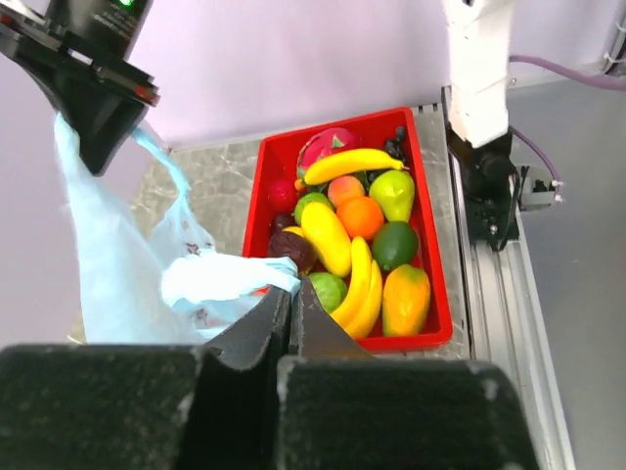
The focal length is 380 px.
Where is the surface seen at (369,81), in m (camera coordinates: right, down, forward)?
(0.122, -0.329, 0.806)

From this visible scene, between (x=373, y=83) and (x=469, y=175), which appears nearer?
(x=469, y=175)

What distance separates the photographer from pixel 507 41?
1.287 ft

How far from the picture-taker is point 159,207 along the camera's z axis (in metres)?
0.854

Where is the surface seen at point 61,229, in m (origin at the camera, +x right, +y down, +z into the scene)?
(-0.482, -0.015, 0.730)

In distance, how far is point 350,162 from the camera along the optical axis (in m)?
0.631

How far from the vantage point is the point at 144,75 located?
0.297 meters

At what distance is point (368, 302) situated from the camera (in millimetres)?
505

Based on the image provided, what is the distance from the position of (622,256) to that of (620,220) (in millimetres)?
58

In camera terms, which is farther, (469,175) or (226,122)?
(226,122)

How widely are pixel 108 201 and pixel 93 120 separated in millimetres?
65

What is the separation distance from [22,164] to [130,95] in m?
0.528

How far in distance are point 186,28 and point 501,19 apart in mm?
612

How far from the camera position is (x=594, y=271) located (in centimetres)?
50.6

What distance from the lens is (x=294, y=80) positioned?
0.823 m

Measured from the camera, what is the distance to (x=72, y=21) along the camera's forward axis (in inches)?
10.17

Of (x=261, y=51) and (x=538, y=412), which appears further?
(x=261, y=51)
